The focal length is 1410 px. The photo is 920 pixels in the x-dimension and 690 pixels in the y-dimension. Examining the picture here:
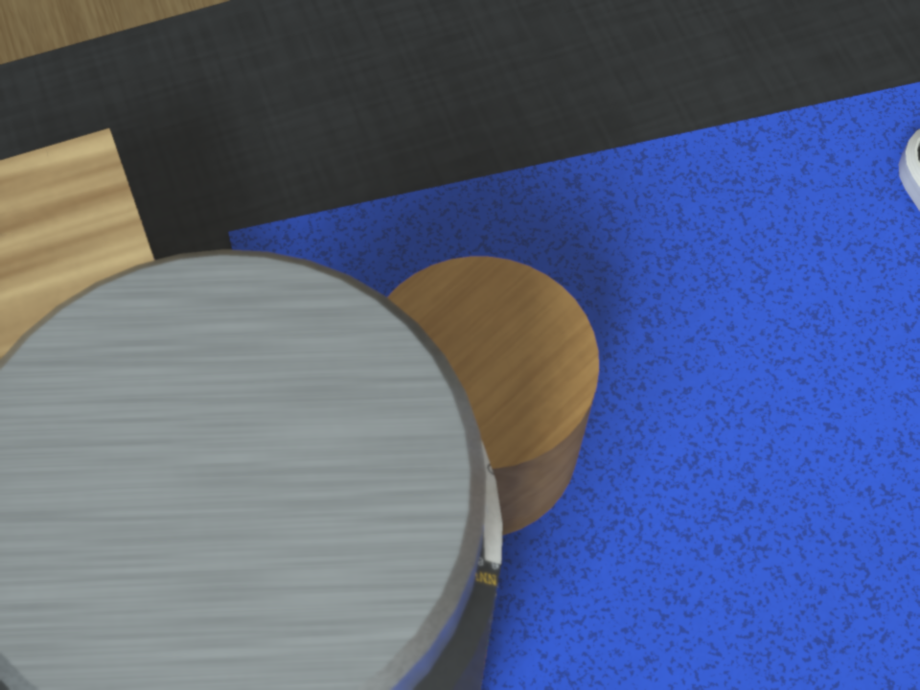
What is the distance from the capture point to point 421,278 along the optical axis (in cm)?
25.1

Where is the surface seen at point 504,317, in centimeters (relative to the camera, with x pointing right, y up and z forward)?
(0.8, 0.5, 24.8)

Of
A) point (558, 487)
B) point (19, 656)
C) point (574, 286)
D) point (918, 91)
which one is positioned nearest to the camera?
point (19, 656)

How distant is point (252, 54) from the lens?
318 mm

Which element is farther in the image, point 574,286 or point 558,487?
point 574,286

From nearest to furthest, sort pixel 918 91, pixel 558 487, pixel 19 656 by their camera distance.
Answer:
1. pixel 19 656
2. pixel 558 487
3. pixel 918 91

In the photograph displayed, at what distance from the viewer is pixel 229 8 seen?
0.324 m

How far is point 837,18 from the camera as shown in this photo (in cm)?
32.7

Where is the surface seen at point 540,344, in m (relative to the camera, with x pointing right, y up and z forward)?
(0.014, 0.000, 0.246)

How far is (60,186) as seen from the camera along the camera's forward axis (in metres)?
0.256

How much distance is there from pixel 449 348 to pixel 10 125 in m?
0.126

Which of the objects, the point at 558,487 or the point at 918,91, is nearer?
the point at 558,487

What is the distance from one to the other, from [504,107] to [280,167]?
5.2 centimetres

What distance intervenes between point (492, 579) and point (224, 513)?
0.038m

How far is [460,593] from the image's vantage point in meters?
0.163

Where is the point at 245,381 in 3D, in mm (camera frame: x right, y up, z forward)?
(-26, -5, 172)

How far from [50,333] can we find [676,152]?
17.1 cm

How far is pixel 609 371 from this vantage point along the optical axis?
284 mm

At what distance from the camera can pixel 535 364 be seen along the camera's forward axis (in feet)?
0.800

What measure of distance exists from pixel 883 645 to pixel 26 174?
0.180 metres

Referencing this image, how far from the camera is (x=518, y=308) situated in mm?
249

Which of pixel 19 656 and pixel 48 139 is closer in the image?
pixel 19 656
